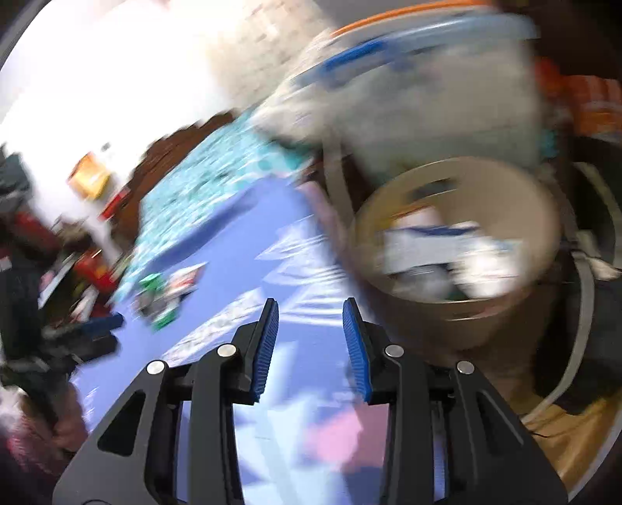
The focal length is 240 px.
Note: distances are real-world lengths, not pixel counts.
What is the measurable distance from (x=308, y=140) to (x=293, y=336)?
481 mm

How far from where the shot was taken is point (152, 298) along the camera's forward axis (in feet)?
1.182

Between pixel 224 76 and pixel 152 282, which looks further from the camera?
pixel 224 76

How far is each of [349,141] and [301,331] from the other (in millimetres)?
404

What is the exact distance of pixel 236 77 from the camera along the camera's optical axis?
1.647m

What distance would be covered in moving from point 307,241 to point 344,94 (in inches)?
10.81

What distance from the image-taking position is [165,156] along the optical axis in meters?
1.833

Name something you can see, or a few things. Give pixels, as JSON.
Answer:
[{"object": "round tan bin", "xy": [516, 209]}]

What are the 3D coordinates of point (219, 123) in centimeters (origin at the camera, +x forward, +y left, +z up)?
(201.3, 89.8, 124.9)

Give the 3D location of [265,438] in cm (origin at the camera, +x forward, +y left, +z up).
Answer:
(12.7, 3.1, -13.1)

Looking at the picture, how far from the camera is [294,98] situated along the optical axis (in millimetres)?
516

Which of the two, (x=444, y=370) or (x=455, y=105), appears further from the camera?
(x=455, y=105)

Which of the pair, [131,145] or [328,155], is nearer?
[328,155]

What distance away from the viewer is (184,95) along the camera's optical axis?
1.765 m

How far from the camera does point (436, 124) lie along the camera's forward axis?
0.276 meters

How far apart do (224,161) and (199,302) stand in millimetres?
1107

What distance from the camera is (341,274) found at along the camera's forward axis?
0.694ft

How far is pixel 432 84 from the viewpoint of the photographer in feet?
0.737
